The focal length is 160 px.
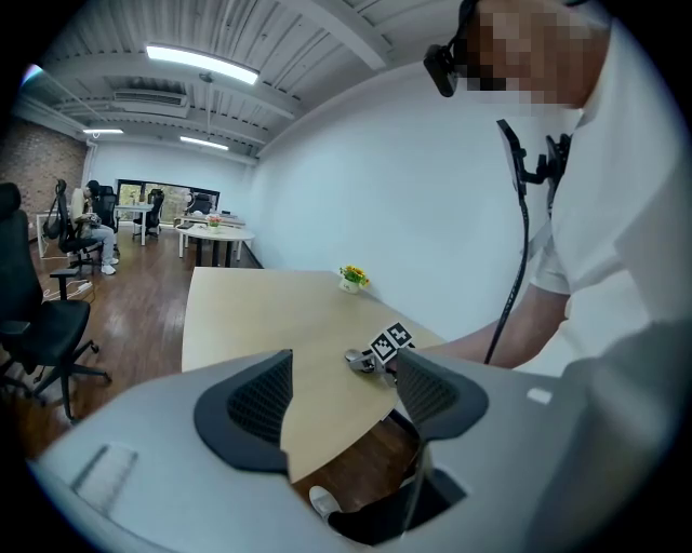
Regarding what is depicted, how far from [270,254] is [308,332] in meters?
2.500

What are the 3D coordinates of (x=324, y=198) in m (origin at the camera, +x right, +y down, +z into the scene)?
(-0.221, -0.793, 1.586)

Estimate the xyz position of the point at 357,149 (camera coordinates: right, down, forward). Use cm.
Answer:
(10.1, -114.2, 126.8)

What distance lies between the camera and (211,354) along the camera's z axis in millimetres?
330

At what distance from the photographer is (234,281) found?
74.3 cm

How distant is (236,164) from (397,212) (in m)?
6.725

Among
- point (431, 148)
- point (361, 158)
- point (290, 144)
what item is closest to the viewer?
point (431, 148)

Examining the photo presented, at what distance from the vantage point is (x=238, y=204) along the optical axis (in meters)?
5.202

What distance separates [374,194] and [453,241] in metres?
0.669

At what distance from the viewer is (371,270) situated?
1.160m

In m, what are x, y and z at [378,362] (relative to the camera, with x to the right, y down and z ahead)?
(0.081, 0.217, 0.370)

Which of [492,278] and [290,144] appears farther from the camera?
[290,144]

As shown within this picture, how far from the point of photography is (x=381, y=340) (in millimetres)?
370

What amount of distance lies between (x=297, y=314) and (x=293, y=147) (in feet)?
9.686

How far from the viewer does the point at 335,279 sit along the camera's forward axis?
1.268 m

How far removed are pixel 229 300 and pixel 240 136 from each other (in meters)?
6.287

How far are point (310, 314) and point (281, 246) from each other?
76.24 inches

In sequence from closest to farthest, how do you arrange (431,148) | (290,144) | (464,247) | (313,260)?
(464,247), (431,148), (313,260), (290,144)

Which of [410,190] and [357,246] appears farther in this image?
[357,246]

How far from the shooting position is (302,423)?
262mm

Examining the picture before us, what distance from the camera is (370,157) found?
1.167m

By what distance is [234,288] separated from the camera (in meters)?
0.675

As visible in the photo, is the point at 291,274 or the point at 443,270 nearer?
the point at 443,270
